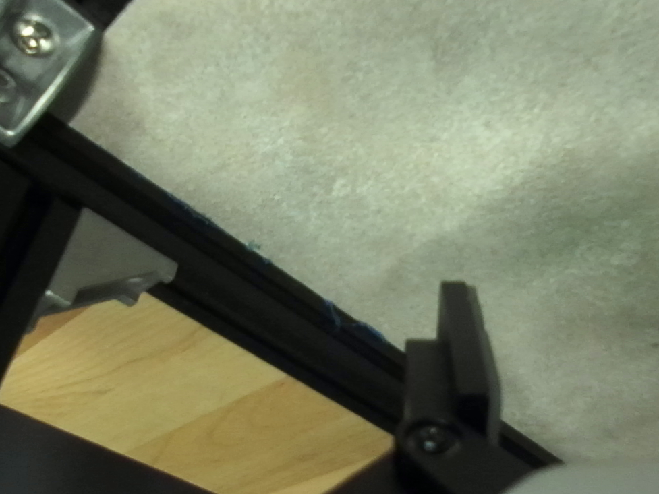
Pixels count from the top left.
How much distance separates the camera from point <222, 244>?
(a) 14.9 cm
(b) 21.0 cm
b
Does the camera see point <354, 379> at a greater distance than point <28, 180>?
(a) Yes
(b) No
a
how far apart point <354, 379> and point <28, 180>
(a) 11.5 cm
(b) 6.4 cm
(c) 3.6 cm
a
